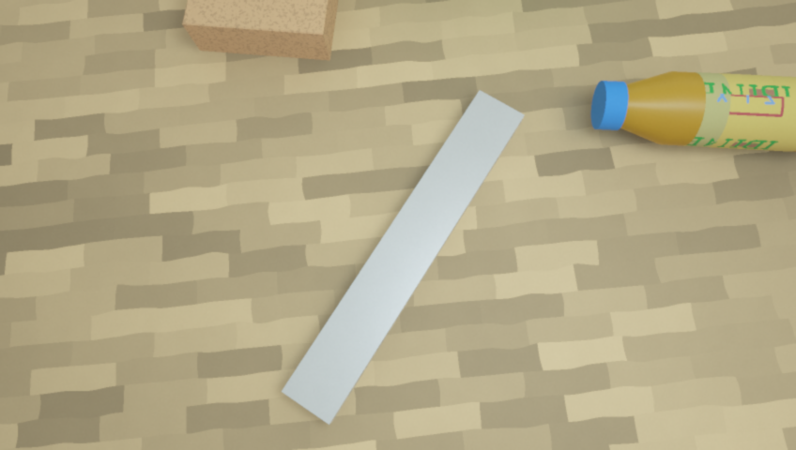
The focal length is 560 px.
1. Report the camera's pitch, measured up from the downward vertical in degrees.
14
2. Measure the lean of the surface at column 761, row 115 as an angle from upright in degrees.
59
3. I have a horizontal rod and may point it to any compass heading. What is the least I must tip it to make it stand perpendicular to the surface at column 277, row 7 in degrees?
90
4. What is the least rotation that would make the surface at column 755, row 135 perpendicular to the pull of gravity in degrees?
63
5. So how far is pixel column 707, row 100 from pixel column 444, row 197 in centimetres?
16.3
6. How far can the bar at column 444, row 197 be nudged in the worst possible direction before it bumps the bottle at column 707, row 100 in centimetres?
4.4
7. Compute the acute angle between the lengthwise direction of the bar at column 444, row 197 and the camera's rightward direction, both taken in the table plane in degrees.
57
